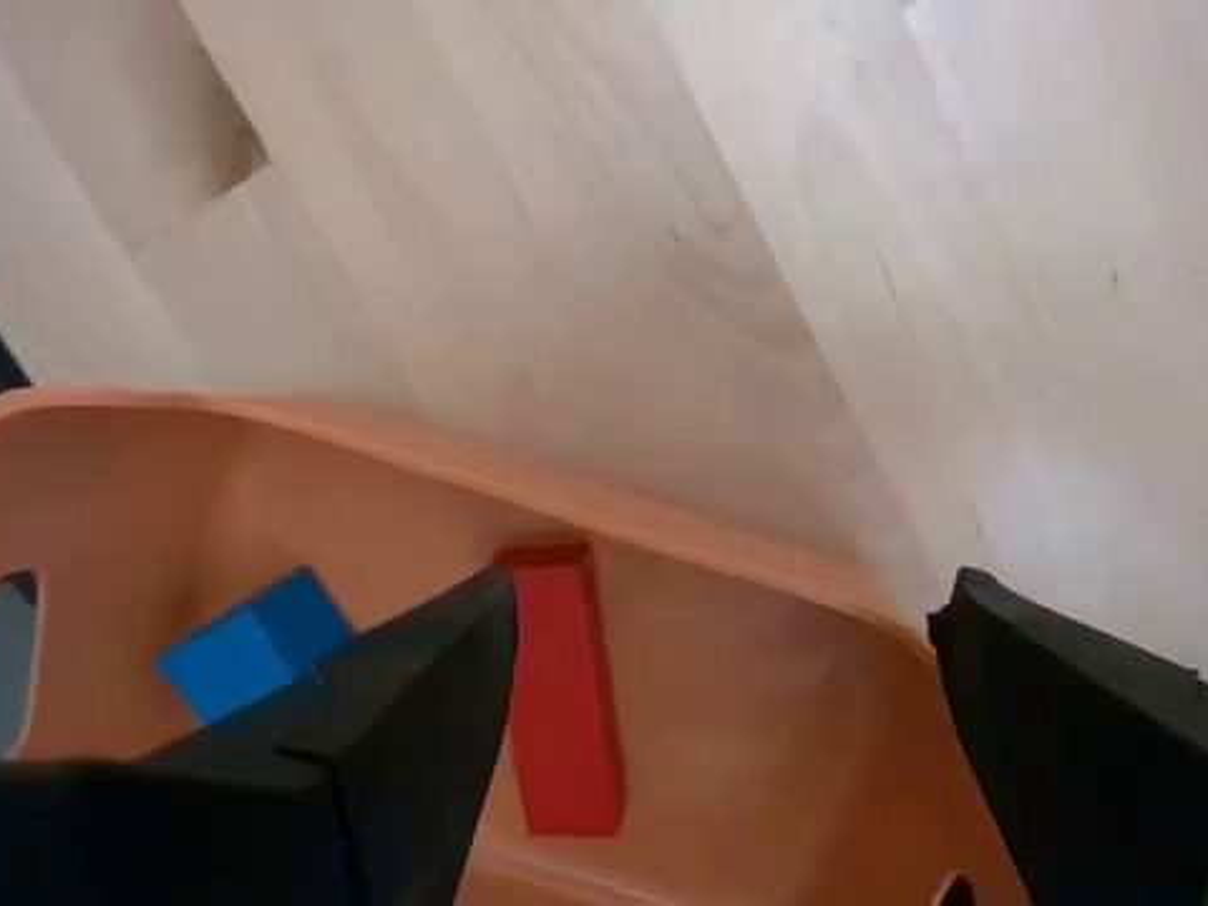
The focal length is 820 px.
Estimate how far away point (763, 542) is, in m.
0.20
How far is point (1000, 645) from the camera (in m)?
0.09
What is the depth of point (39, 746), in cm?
17.8
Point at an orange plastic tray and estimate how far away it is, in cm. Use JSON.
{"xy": [101, 492], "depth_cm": 16.9}
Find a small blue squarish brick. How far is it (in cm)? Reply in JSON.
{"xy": [252, 648], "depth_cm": 19.0}
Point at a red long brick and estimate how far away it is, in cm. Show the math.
Position in the image: (557, 685)
Endpoints: (539, 546), (578, 836)
Size in the image = √((578 − 539)² + (836 − 546)²) = 293 px
True size ≈ 7.9 cm
Distance = focal length × true size / size in the image = 820 × 7.9 / 293 = 22.1 cm
